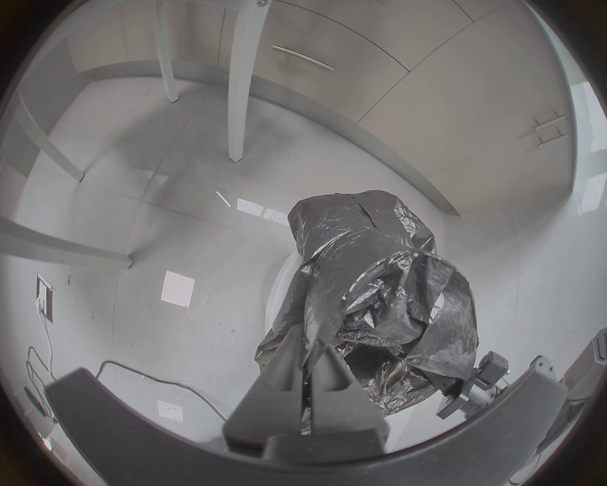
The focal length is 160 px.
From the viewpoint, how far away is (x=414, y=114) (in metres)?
0.328

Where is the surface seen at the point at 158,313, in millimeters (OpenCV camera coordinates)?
(-320, 155, 269)

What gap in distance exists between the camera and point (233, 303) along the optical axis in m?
0.340

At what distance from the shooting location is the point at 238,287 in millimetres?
350

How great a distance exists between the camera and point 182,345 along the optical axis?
0.911 ft

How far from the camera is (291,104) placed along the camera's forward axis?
455 millimetres

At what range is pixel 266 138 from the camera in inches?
16.84

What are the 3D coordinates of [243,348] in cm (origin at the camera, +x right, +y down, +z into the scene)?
(-14.2, 24.7, 32.9)

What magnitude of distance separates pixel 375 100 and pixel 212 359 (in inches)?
30.36

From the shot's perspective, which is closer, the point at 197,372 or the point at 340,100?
the point at 197,372

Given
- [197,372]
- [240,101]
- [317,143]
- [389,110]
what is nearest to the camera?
[240,101]

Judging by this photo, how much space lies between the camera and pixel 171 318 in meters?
0.279

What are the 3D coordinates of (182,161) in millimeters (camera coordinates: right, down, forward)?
(-312, -210, 333)

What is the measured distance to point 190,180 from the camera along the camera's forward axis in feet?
1.109

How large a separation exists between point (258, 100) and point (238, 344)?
729 mm

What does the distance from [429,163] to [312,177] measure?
0.446 metres

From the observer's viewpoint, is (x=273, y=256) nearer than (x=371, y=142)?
Yes

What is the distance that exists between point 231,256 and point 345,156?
1.621 ft

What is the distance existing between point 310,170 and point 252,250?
0.291 metres

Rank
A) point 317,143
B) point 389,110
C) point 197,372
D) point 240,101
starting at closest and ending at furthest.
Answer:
point 240,101, point 197,372, point 389,110, point 317,143

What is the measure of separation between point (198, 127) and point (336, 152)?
447 millimetres

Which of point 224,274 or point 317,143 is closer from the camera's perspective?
point 224,274

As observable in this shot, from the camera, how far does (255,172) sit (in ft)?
1.325
